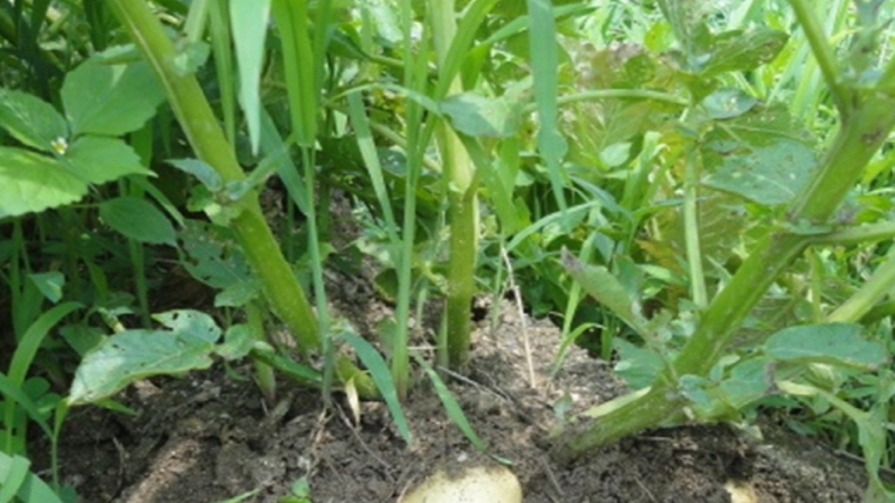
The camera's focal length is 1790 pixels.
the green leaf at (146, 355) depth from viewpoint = 712 mm
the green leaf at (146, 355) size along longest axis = 65 mm
